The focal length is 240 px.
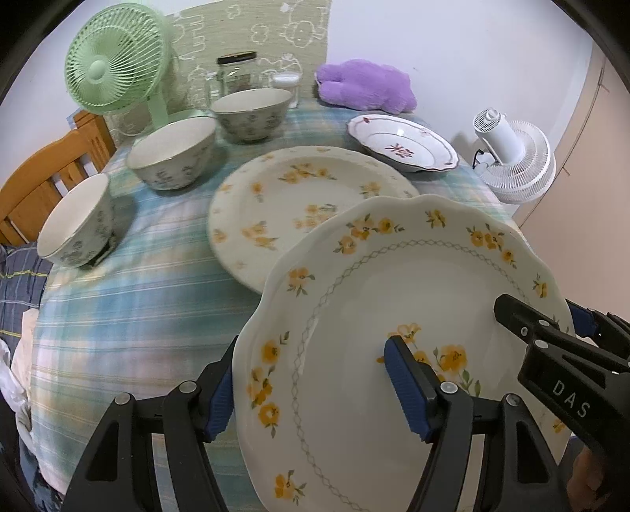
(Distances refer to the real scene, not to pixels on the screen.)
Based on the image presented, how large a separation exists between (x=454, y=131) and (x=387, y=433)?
0.82 m

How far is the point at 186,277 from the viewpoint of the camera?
20.0 cm

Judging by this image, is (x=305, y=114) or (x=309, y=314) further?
(x=305, y=114)

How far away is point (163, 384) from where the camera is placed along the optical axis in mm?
149

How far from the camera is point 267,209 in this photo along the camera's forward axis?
0.23m

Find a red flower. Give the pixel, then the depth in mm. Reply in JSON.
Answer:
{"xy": [401, 151], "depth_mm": 326}

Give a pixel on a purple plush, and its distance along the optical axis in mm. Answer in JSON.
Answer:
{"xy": [366, 85], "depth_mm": 378}

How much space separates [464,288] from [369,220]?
7.5cm

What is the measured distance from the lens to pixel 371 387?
11.2 centimetres

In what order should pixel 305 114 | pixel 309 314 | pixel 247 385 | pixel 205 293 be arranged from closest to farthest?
1. pixel 247 385
2. pixel 309 314
3. pixel 205 293
4. pixel 305 114

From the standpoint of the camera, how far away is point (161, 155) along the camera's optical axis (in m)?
0.25

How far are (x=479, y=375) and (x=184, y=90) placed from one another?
2.195 ft

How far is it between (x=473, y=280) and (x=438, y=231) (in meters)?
0.04

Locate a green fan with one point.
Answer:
[114,59]

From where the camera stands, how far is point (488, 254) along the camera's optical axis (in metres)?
0.13

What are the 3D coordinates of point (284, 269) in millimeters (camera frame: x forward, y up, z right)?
(110, 2, -15)

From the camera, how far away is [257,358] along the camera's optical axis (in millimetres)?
93

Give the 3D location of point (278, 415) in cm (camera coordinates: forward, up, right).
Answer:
(9.2, -6.1, -1.7)

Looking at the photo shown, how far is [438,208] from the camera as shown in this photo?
13.5 cm

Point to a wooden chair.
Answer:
[43, 185]
